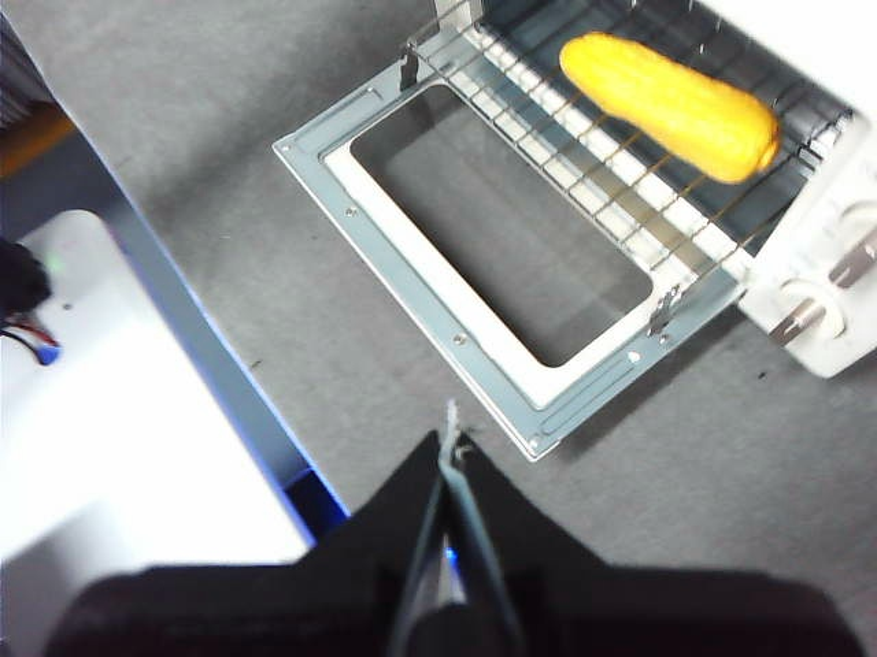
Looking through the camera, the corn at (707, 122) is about 31.6 centimeters away.
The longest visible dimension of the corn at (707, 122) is 13.1 centimeters.
